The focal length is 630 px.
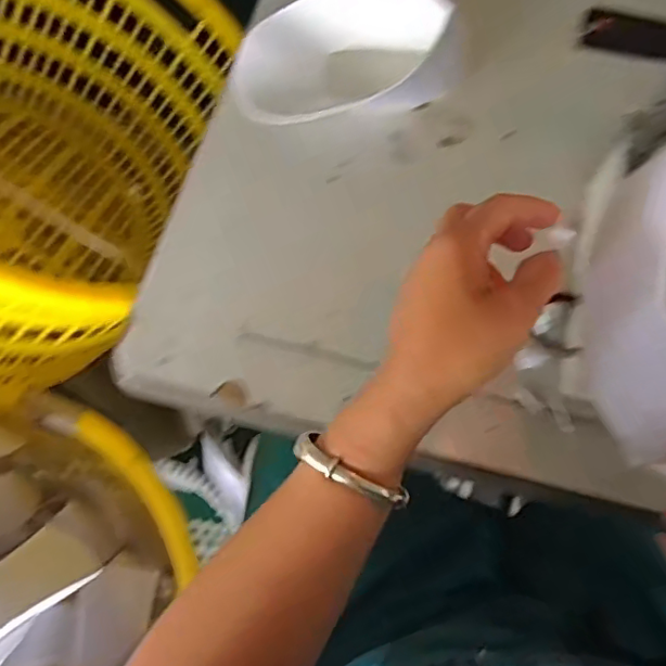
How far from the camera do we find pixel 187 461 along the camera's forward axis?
1.138 metres

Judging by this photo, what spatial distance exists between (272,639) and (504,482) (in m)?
0.192

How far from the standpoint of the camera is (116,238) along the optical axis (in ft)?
2.965

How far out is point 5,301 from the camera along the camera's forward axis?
48.7cm

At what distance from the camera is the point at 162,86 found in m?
0.911

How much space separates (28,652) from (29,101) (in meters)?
0.769

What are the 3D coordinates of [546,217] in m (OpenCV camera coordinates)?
(0.112, -0.060, 0.339)

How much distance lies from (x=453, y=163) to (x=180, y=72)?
559 millimetres

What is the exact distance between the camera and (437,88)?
1.688ft

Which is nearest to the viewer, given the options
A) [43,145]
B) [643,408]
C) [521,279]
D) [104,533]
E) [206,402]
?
[521,279]

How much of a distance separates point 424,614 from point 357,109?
1.293 feet

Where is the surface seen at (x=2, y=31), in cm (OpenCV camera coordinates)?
(-44.1, -39.9, 84.5)

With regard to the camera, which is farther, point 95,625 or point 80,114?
point 80,114

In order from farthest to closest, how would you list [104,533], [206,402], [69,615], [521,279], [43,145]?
[43,145] > [104,533] > [69,615] > [206,402] > [521,279]

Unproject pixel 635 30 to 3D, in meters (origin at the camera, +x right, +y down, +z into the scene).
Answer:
(0.173, -0.172, 0.377)

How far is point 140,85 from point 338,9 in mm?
525

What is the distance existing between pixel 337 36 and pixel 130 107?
54.4cm

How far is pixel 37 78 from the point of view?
0.907 m

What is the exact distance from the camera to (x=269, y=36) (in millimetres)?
509

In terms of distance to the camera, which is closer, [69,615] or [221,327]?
[221,327]

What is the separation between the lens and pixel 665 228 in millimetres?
326

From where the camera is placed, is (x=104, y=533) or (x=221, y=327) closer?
(x=221, y=327)

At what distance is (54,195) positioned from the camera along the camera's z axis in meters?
0.876
